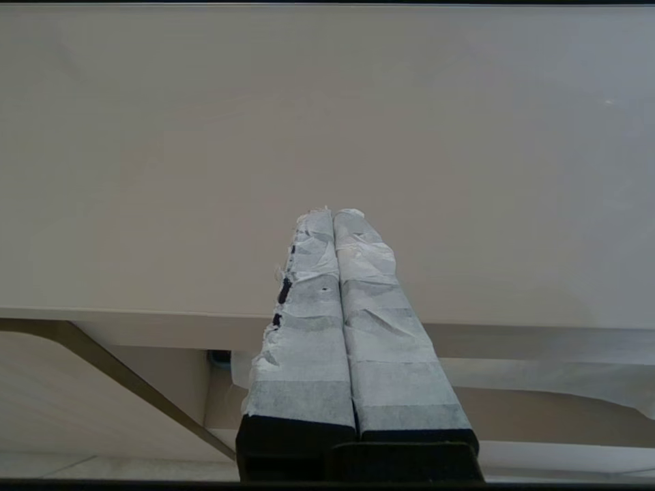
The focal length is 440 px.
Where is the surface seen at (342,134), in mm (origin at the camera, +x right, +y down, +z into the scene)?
(9, -75, 302)

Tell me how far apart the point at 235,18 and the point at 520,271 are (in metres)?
0.298

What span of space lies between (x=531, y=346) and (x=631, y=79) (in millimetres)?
235

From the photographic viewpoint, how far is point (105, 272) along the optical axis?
9.26 inches

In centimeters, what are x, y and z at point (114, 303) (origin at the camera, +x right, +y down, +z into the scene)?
(-11.2, 3.1, 22.4)

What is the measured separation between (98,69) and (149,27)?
0.061 meters

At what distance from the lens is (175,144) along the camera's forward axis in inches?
11.53

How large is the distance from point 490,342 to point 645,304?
8.1 cm

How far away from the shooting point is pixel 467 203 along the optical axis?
27.3 centimetres

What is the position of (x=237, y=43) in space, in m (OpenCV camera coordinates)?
(-0.072, -0.161, 0.352)

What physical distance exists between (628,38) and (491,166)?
0.630 feet

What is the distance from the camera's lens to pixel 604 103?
32.7 centimetres

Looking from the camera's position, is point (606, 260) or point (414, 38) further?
point (414, 38)

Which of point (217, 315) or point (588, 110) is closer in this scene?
point (217, 315)

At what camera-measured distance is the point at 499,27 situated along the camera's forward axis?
1.219 feet

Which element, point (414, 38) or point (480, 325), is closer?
point (480, 325)

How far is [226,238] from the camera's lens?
0.252m

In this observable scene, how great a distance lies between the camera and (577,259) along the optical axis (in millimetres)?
252

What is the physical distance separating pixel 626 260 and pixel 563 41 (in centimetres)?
20.5

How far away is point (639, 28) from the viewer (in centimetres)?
37.7

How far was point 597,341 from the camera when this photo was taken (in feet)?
0.770
